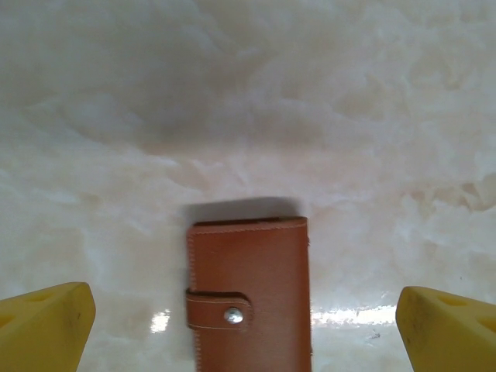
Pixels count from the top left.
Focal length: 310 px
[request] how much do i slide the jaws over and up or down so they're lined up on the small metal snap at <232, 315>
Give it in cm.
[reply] 0.7 cm left, 7.2 cm down
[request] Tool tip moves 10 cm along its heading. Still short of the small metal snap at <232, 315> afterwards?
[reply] no
